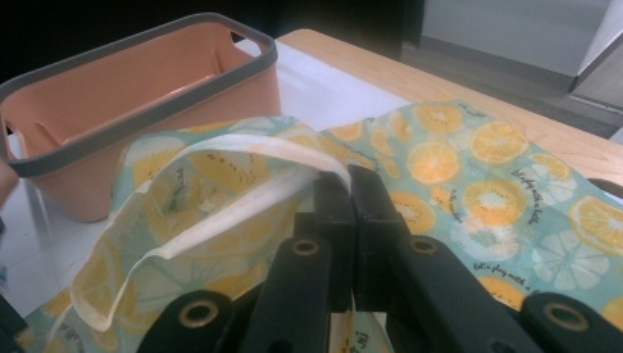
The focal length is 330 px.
How much deeper does the spot at (x=292, y=188) sit in the image than the spot at (x=442, y=332)? A rough figure will do. Reply in plain English. Looks like 0.07 metres.
Is the spot at (x=345, y=301) nearer the camera than the spot at (x=310, y=115), or is it the reverse? Reply in plain English. The spot at (x=345, y=301) is closest.
Give me the depth of the spot at (x=477, y=60). A rough figure will do. Reply in plain English. That's 1.60 metres.
Depth-wise, the spot at (x=29, y=130) or the spot at (x=610, y=133): which comes first? Reply in plain English. The spot at (x=29, y=130) is in front.
